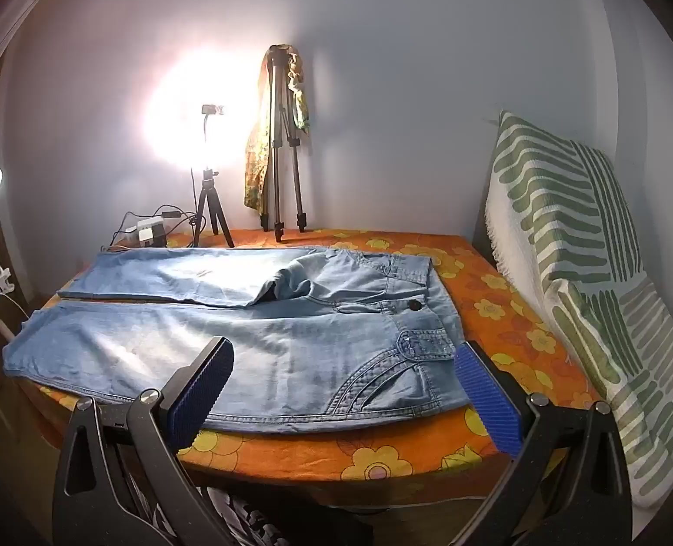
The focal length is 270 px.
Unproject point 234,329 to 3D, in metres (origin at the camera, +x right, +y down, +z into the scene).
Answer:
(-0.151, 0.084, 0.371)

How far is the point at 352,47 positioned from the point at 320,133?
0.847ft

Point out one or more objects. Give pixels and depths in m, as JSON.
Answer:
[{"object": "flowered table", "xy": [493, 303], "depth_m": 0.460}]

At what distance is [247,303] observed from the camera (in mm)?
423

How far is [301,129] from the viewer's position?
60.5 cm

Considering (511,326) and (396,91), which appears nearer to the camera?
(511,326)

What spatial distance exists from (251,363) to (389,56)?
742 millimetres

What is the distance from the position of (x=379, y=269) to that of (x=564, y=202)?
49.4 cm

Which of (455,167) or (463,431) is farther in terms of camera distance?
(455,167)

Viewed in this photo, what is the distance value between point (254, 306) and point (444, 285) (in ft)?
1.208

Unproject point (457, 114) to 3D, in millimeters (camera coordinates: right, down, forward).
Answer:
(329, -433, 588)

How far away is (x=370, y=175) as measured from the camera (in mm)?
685

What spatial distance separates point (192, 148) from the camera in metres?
0.608

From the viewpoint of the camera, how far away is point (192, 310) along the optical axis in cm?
40.4

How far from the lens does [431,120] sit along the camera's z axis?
0.602m

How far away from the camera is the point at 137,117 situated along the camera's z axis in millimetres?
537

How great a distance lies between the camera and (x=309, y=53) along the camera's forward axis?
20.09 inches

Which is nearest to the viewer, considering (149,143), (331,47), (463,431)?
(463,431)
